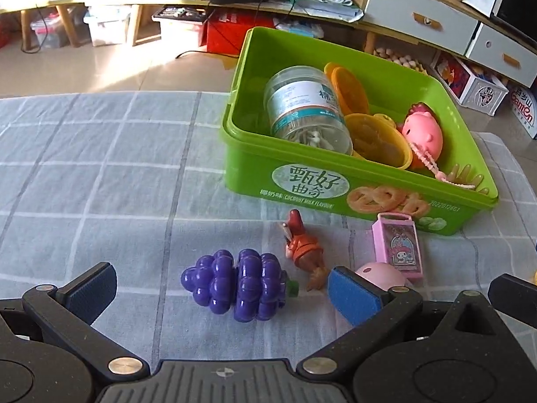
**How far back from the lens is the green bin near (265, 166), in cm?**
24.0 centimeters.

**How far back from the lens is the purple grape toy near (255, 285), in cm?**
17.8 centimeters.

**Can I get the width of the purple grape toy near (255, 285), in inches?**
2.0 inches.

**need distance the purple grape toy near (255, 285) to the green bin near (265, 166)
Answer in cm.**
9.5 centimeters.

